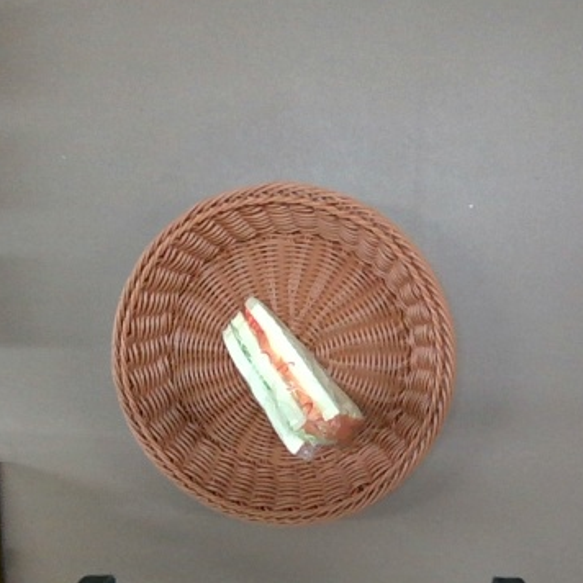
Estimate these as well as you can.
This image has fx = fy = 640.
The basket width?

29.1 centimeters.

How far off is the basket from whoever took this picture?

59.0 centimeters.

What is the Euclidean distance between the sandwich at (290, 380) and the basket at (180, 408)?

14.6 centimeters.

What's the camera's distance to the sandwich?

49.9 centimeters.

